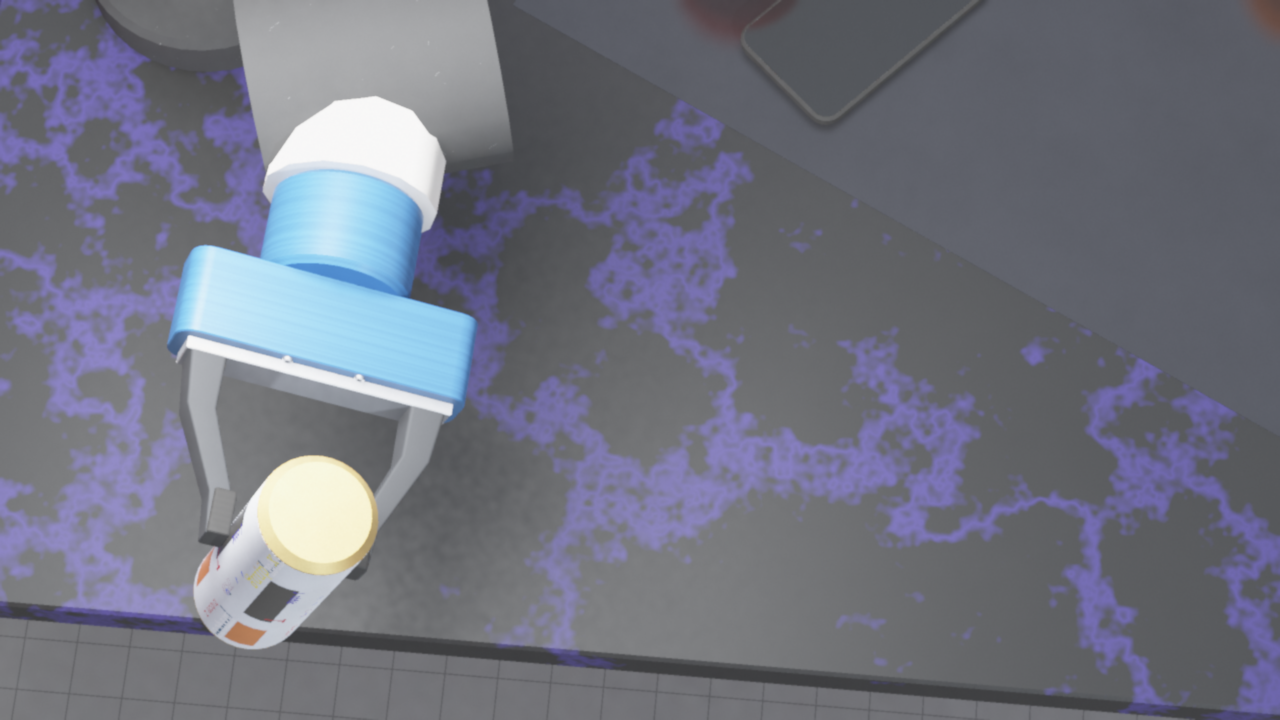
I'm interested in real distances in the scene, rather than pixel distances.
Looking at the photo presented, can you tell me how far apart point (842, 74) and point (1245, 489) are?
0.319 meters

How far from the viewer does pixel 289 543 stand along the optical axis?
1250 millimetres

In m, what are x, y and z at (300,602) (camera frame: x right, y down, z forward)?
(-0.148, 0.106, 1.294)

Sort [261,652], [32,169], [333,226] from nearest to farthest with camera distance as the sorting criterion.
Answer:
[333,226] → [32,169] → [261,652]

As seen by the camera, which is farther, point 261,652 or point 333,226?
point 261,652

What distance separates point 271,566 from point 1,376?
0.395 meters

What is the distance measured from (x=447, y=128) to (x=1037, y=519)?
40.4 centimetres

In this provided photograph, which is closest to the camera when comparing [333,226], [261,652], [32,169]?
[333,226]

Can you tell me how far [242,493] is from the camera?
5.170 ft

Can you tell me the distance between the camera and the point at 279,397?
1595mm

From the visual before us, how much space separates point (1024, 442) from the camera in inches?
62.34

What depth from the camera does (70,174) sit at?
1.641m

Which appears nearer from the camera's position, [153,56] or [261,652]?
[153,56]

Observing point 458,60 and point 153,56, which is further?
point 153,56

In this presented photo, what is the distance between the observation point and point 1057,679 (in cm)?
153.8

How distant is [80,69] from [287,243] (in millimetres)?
368

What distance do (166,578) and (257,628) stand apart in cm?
24.1

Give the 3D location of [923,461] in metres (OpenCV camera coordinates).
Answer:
(0.151, 0.054, 1.580)

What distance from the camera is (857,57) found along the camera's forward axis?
5.425 ft

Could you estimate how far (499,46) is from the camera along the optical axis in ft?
5.468

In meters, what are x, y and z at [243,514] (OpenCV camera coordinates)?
(-0.172, 0.067, 1.284)

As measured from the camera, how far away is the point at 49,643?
2.170 m

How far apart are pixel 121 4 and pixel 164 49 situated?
0.113 ft
